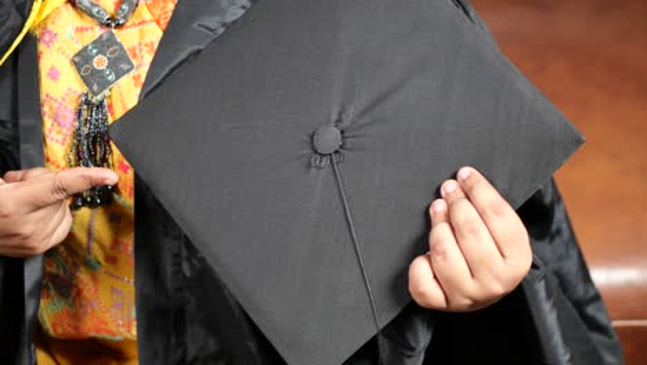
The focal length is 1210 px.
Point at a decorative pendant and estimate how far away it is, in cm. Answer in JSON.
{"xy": [96, 112], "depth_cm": 86.1}
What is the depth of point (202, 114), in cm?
79.6
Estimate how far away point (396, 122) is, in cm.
77.2
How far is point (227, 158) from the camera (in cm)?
78.7
